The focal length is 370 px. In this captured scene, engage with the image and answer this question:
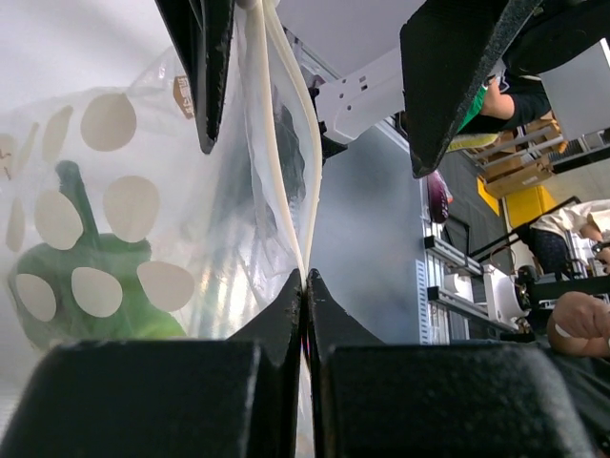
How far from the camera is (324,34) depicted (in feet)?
2.326

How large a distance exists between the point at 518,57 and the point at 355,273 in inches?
16.43

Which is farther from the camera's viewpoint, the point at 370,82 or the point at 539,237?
the point at 539,237

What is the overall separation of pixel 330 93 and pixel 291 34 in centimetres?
33.9

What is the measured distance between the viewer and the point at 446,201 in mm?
939

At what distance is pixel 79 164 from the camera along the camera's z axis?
382mm

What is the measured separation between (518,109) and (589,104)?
0.669 metres

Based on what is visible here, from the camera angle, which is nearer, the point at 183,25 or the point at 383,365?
the point at 383,365

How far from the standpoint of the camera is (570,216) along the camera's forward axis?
7.936ft

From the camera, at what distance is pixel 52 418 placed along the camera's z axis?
0.100 ft

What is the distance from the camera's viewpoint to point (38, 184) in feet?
1.157

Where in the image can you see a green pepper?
(91,286)

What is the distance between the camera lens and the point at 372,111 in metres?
0.428

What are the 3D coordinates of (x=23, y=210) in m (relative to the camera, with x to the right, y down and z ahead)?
(-0.261, -0.020, 0.338)

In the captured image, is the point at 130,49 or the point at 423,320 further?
the point at 423,320

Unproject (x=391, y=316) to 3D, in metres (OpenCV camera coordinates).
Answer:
(0.158, 0.160, 0.707)

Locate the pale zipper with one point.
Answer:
[287, 134]

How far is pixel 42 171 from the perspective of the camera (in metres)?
0.359

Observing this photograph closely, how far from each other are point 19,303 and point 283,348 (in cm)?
34.5
